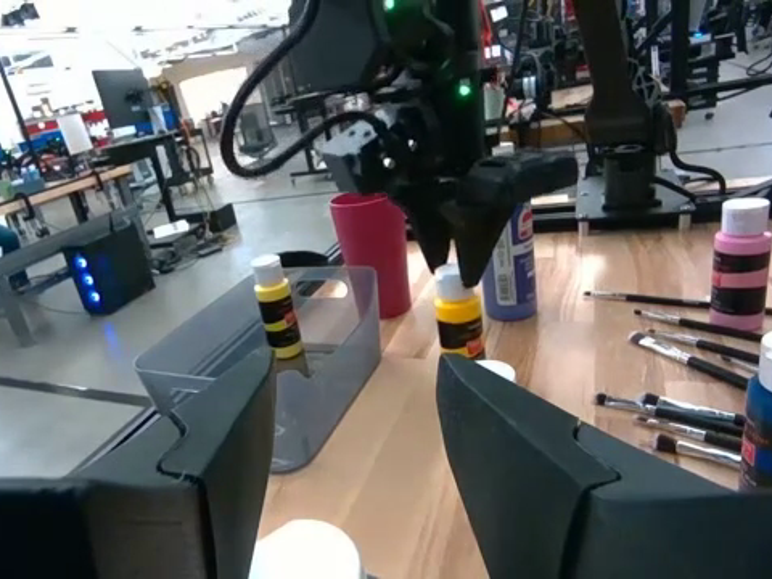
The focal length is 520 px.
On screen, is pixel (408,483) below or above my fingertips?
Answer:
Below
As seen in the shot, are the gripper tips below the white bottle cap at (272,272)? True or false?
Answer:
True
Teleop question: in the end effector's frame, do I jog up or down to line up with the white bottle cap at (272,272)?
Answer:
Down
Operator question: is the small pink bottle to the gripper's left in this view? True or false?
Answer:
False
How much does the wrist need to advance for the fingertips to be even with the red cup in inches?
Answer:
16.2 inches
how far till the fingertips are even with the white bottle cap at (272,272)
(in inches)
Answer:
9.6 inches
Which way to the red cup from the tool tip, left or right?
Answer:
Right
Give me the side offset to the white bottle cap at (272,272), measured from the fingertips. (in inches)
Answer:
Left by 1.6 inches
